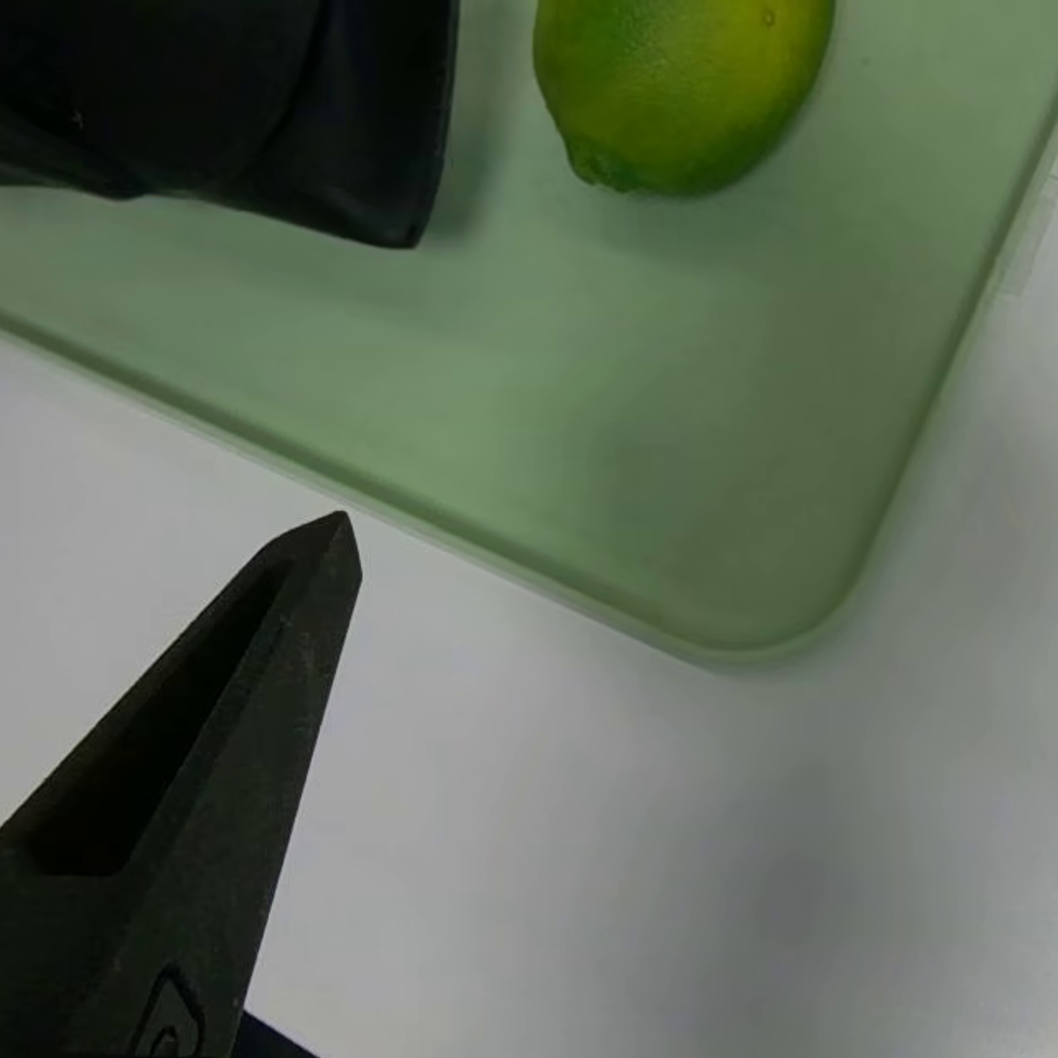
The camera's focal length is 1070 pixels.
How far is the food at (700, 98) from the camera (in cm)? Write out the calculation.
True size ≈ 5.9 cm
Edges: (544, 98), (805, 98)
Size in the image = 805 - 544 = 261 px
Distance = focal length · true size / size in the image = 1070 · 5.9 / 261 = 24.2 cm
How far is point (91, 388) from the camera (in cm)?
32.5
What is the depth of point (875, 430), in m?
0.26
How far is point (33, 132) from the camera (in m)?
0.24
